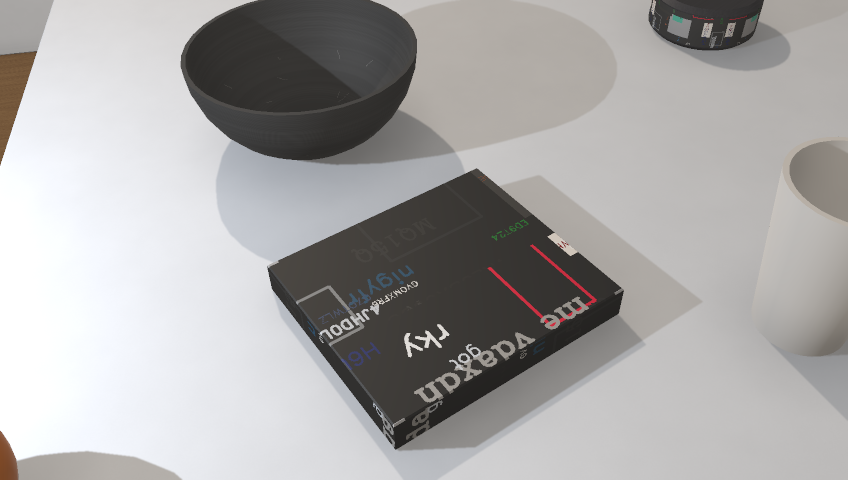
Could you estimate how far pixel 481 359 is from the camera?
15.57 inches

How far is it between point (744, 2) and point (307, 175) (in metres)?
0.36

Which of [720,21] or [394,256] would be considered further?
[720,21]

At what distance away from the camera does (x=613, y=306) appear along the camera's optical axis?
43.2 centimetres

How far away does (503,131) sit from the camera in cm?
56.6

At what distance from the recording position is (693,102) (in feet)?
1.93

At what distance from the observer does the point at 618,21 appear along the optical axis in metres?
0.68

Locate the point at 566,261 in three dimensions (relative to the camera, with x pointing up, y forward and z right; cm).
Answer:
(-1.2, 44.3, 7.8)

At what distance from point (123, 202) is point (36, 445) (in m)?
0.18

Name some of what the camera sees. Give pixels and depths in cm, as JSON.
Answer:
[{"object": "box", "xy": [441, 301], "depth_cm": 42.3}]

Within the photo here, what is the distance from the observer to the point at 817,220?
0.36 meters

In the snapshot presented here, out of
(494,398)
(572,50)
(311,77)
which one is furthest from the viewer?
(572,50)

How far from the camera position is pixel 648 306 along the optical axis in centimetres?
44.6

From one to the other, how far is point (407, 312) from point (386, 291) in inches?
0.74

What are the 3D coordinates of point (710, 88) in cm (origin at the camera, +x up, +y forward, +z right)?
(11.3, 60.0, 21.3)

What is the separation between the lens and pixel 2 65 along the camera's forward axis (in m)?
2.09

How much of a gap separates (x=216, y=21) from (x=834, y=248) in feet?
1.35

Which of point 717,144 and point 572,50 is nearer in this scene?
point 717,144
